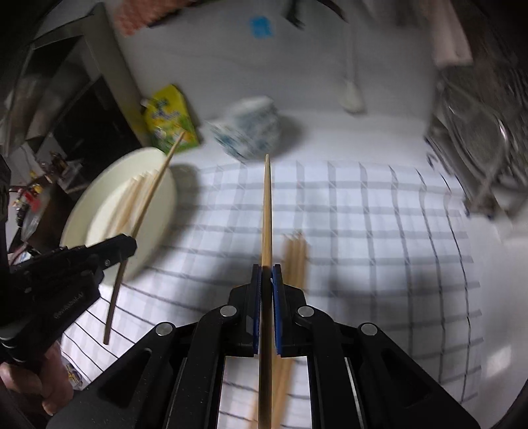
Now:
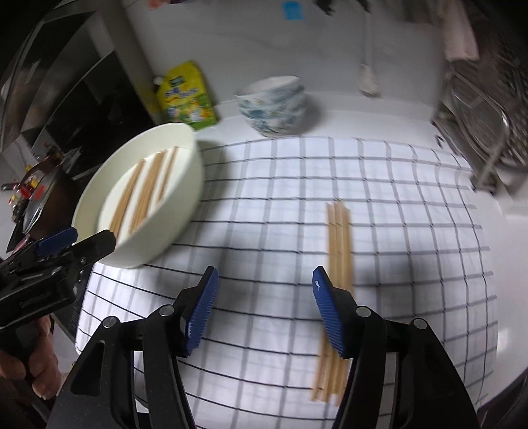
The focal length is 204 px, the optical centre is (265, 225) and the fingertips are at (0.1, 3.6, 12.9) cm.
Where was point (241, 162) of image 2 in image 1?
[210, 189]
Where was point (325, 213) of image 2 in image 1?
[283, 247]
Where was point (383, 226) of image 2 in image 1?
[347, 263]
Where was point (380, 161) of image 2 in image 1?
[353, 186]
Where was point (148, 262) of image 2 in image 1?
[126, 282]
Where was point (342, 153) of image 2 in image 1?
[311, 179]
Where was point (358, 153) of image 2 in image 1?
[328, 179]
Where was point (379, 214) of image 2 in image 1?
[345, 247]
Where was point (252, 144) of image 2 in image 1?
[222, 170]
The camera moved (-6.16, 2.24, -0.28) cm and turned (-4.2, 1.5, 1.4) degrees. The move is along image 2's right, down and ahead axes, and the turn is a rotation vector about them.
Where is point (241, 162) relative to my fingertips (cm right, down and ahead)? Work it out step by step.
In image 1: (210, 189)
Lens distortion: small
Corrected for the turn = (210, 189) rotated by (4.2, -1.5, -1.4) degrees = (202, 174)
Disparity in x = 202 - 241 = -39 px
Pixels from centre = 202 - 265 = -63 px
Depth = (focal length · move right - pixels from centre · move ahead) / disparity = (204 · (-6.16) - (-63) · (-0.28)) / (-39) = (-1256.64 - 17.64) / (-39) = -1274.28 / (-39) = 32.7 cm
Right of the camera ≈ -4.0 cm
Down from the camera ≈ -10.4 cm
From the fingertips = (right, down, depth) - fingertips = (-4.0, -10.4, 32.7) - (0.1, 3.6, 12.9) = (-4.1, -14.0, 19.8) cm
Between the fingers? no
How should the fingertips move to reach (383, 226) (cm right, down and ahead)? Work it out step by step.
In image 1: (347, 263)
Lens distortion: too large to triangulate
Estimated depth ≈ 23.0 cm
Right of the camera ≈ 15.3 cm
Down from the camera ≈ 0.1 cm
From the fingertips = (right, down, depth) - fingertips = (15.3, 0.1, 23.0) - (0.1, 3.6, 12.9) = (15.2, -3.5, 10.1) cm
Between the fingers? no
